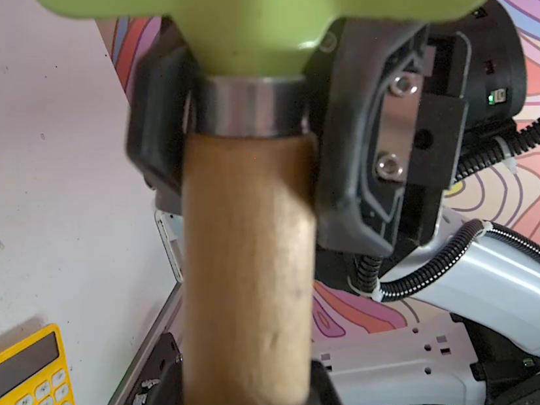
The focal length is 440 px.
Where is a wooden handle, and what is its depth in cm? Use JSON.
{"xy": [246, 265], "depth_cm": 6.9}
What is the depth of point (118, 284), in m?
0.49
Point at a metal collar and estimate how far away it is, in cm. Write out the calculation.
Pixel: (248, 108)
Edge pixels: (190, 102), (306, 109)
Apparent size = √((306 - 190)² + (109 - 102)²) = 116 px
Actual size ≈ 1.9 cm
Distance from the camera = focal length · actual size / apparent size = 440 · 1.9 / 116 = 7.2 cm
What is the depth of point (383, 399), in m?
0.39
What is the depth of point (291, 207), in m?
0.07
